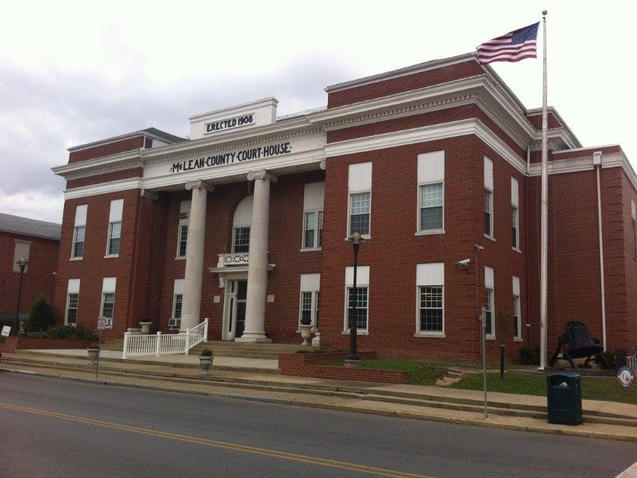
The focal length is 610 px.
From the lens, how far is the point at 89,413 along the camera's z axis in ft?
41.0

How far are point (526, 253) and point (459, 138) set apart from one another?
755 cm

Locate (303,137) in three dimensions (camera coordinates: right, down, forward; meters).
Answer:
(-0.74, -4.90, 29.30)

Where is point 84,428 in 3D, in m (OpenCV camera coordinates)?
(-4.05, 3.29, 10.55)

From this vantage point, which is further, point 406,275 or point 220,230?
point 220,230

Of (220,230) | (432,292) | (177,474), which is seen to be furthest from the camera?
(220,230)

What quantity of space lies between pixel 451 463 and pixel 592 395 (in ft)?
31.6

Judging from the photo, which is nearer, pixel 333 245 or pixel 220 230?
pixel 333 245

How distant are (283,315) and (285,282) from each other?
170cm

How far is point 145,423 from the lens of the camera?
11.3 metres

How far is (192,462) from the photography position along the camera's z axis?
324 inches

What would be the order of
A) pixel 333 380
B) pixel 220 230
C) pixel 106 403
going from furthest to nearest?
pixel 220 230 > pixel 333 380 > pixel 106 403

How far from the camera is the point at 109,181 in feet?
121

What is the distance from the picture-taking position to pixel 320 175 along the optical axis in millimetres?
30937

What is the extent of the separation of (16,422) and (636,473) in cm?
1030

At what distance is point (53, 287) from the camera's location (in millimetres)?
49938

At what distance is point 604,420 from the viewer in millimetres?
13781

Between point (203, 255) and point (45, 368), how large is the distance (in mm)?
10344

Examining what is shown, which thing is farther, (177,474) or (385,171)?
(385,171)

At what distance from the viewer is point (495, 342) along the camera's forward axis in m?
24.8

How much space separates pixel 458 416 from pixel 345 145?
51.0ft

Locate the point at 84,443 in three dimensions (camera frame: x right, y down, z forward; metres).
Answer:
(-3.55, 3.10, 9.25)

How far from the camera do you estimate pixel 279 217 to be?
31.9 m
